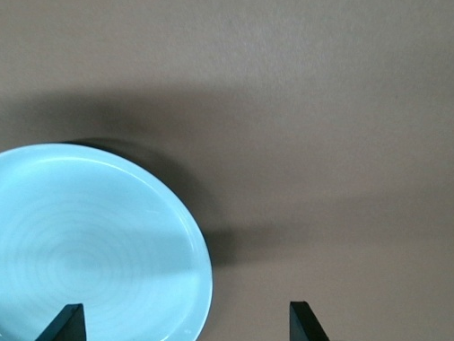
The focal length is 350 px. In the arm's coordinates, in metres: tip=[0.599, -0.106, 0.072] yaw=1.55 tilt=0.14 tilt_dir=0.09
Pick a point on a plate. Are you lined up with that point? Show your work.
Plate: pixel (64, 257)
Spot straight below the gripper: (191, 241)
Error right in the image ≈ -0.091 m
Error up in the image ≈ -0.013 m
Image right, in the arm's axes = (cos(yaw), sin(yaw)) = (cos(1.55), sin(1.55)) = (0.021, 1.000)
Image up, in the arm's axes = (-sin(yaw), cos(yaw)) = (-1.000, 0.021)
Move = error right × image right + error up × image up = -0.091 × (0.021, 1.000) + (-0.013) × (-1.000, 0.021) = (0.011, -0.091) m
New position = tip + move = (0.599, -0.106) + (0.011, -0.091) = (0.610, -0.197) m
Length of the move = √(0.011² + (-0.091)²) = 0.092 m
Lined up (within 0.02 m)? 0.092 ≥ 0.02, so no
